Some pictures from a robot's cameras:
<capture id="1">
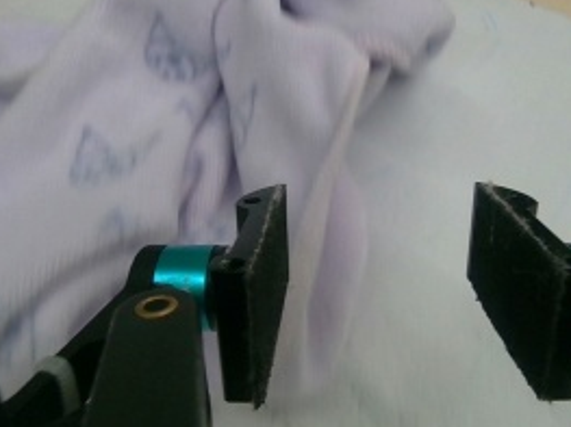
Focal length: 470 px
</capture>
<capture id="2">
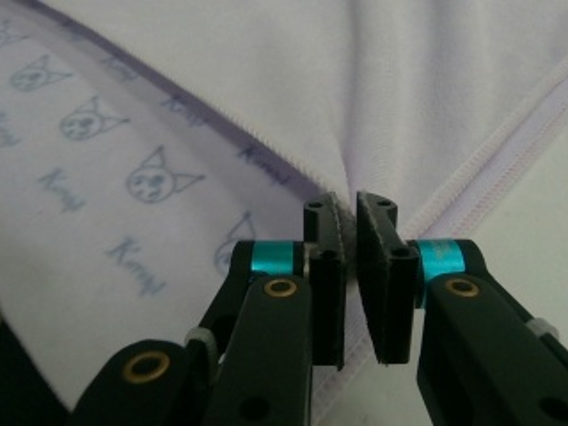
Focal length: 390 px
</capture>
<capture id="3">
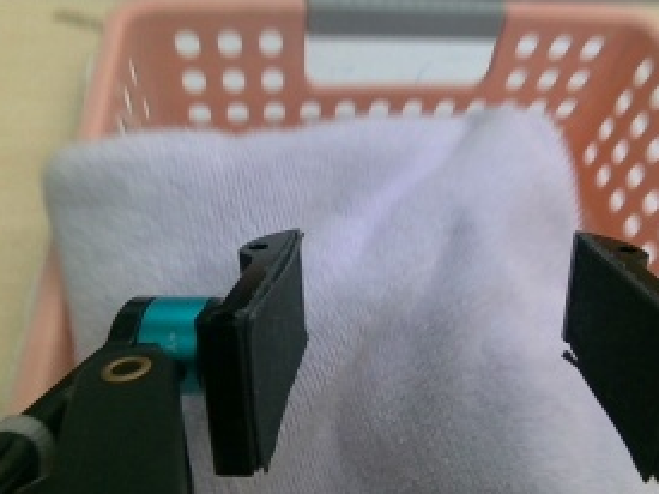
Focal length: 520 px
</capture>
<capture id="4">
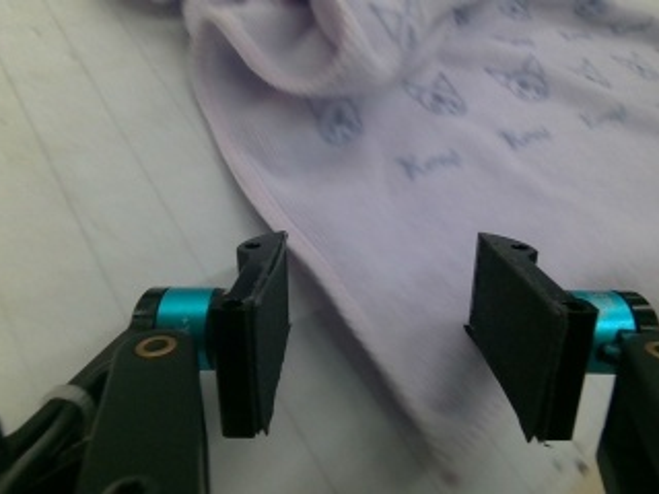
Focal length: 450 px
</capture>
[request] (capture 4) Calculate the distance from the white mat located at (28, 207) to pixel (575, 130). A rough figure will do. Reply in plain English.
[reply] About 20 cm apart.
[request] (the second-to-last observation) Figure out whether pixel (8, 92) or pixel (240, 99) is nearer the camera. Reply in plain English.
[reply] Pixel (240, 99) is nearer.
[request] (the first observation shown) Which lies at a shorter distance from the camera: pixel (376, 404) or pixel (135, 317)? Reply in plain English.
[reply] Looks like pixel (135, 317).
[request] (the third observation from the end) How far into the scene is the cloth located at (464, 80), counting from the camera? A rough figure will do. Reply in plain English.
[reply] I'd estimate 17 cm.
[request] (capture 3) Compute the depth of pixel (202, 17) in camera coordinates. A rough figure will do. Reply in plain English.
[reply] It's roughly 20 cm from the lens.
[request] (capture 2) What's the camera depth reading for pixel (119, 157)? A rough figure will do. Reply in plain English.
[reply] Depth: 17 cm.
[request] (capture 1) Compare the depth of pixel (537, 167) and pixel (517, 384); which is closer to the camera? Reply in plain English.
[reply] Pixel (517, 384), by the look of it.
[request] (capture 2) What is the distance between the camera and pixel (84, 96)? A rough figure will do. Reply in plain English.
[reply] That's 19 cm.
